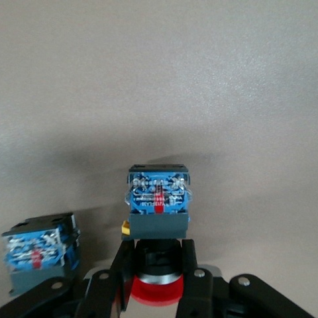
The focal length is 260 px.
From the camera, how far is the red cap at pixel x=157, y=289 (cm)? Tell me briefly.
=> The estimated depth of the red cap at pixel x=157, y=289 from the camera is 14.1 centimetres.
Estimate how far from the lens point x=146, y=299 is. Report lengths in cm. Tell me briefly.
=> The camera is separated from point x=146, y=299 by 14.0 centimetres.
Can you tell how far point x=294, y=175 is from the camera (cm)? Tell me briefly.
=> The range from the camera to point x=294, y=175 is 17.9 centimetres.
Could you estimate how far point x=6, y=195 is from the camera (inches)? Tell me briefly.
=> Point x=6, y=195 lies at roughly 7.3 inches from the camera.
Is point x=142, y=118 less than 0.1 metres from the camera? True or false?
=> false
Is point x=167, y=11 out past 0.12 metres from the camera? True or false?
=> true
